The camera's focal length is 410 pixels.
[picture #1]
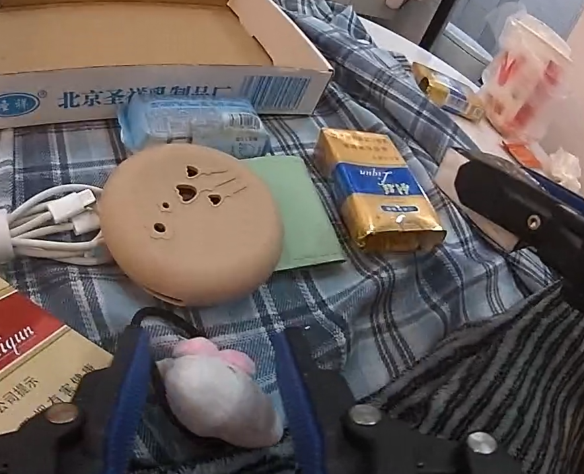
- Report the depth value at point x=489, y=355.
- About 6.3 in.
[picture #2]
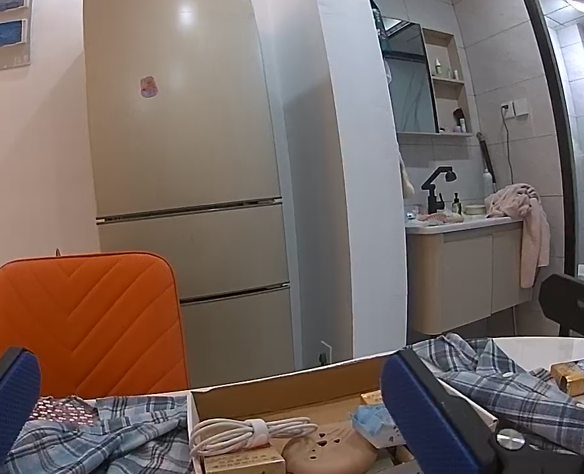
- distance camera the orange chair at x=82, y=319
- About 21.5 in.
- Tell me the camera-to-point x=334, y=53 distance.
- About 51.3 in.
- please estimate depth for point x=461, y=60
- About 80.6 in.
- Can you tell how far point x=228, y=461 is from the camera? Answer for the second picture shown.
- About 10.2 in.
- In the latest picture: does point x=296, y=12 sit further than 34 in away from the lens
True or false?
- True.
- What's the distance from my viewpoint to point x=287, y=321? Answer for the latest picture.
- About 46.9 in.
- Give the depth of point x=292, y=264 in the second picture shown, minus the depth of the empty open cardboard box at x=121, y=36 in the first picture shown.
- 58.4 in.
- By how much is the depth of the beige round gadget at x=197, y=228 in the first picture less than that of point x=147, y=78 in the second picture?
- 33.2 in.
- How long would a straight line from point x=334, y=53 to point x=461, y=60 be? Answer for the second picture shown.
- About 46.9 in.
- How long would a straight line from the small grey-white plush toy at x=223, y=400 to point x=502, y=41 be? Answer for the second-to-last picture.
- About 19.1 in.
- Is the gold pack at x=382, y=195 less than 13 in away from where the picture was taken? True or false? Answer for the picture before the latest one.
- True.
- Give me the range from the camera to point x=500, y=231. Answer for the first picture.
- About 5.5 in.
